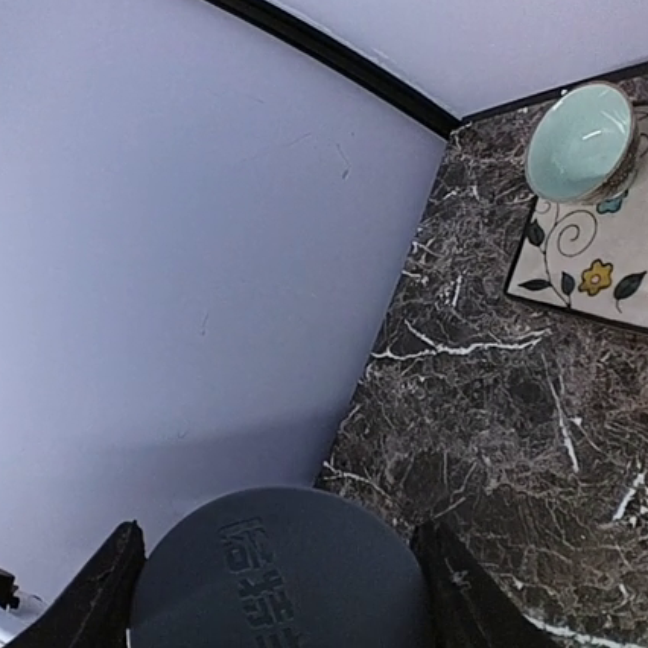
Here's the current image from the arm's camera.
Stitching this image onto the right end of a panorama, would the flowered square plate at (622, 260) sit nearer the stitch line than the far edge? no
If the flowered square plate at (622, 260) had to be moved to sit on the centre marker, should it go right or left? left
